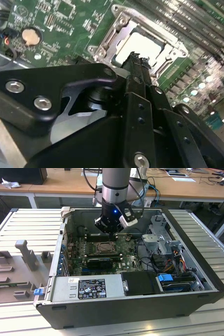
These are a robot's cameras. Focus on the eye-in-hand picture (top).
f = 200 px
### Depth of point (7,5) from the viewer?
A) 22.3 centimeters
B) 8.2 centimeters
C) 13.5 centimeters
A

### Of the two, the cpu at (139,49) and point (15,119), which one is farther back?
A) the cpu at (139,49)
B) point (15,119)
A

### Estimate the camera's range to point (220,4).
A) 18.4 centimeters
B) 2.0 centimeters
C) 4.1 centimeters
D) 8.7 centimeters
A

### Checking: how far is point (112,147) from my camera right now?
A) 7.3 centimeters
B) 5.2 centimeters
A

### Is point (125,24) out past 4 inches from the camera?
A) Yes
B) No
A

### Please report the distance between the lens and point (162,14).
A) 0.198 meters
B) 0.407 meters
A

